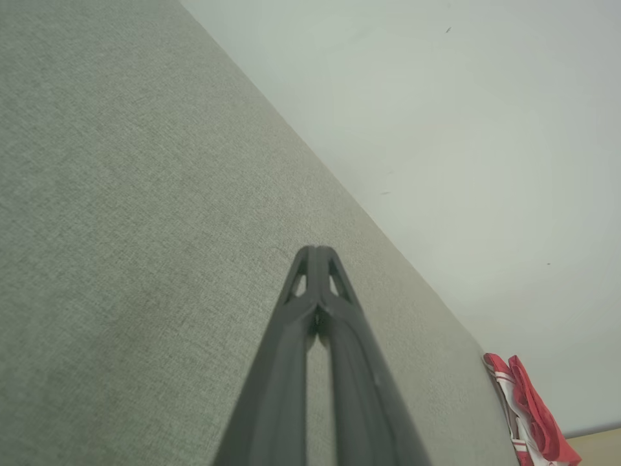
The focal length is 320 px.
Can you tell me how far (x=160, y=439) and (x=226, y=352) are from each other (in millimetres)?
54

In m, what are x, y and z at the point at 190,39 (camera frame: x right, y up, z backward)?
(-0.144, 0.233, -0.372)

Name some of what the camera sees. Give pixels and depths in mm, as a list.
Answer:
- garment (526,414): 534 mm

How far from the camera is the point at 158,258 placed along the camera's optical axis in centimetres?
17.6

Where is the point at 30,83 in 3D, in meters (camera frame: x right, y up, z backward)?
(-0.160, 0.086, -0.170)

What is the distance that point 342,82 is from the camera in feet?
1.844

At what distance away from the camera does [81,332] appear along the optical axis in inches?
5.21

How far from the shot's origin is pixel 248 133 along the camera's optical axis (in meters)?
0.334

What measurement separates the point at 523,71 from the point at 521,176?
0.194 m

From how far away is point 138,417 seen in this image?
133 millimetres

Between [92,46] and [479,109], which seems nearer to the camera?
[92,46]

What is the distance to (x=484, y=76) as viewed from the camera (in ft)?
1.763

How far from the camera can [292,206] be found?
0.319 meters

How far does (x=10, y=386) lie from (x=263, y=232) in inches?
7.02

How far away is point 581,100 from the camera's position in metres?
0.538

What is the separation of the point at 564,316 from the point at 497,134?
55.9 centimetres

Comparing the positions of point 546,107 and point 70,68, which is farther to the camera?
point 546,107

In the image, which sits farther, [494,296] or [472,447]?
[494,296]
